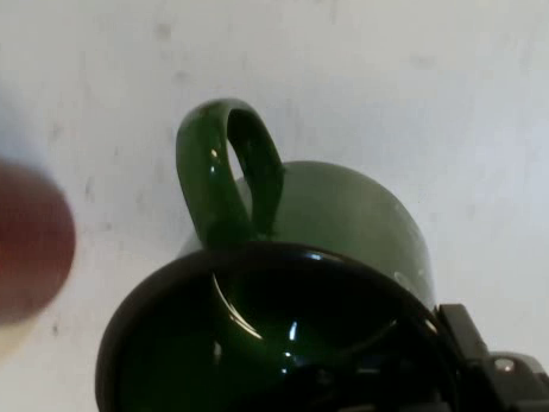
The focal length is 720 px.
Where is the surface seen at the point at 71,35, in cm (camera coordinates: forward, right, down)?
(38.1, -10.4, -8.8)

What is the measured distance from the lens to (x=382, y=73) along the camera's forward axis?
35.0 cm

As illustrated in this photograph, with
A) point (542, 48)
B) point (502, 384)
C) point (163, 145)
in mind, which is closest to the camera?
point (502, 384)

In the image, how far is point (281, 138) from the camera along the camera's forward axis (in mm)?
354

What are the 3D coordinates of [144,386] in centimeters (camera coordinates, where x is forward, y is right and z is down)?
(18.1, -3.3, 4.5)

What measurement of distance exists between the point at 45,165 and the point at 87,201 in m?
0.029

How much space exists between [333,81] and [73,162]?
13.8cm

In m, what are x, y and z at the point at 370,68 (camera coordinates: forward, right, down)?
(0.351, 0.047, -0.067)

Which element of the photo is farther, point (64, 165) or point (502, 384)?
point (64, 165)

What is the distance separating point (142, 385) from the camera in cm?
18.1

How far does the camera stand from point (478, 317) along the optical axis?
328 mm

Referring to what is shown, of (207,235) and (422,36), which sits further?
(422,36)

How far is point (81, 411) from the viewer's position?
0.357 metres

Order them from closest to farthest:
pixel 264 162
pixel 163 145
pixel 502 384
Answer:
pixel 502 384 < pixel 264 162 < pixel 163 145

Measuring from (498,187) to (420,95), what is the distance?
2.27 inches

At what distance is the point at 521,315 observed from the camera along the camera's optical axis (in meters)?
0.325

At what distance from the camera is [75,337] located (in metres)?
0.361

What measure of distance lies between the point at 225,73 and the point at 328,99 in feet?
0.177

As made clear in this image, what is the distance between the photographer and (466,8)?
34.7cm

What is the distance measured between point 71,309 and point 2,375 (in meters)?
0.048

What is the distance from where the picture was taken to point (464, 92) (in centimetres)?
34.2

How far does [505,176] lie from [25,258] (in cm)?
22.0

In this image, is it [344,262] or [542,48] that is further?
[542,48]
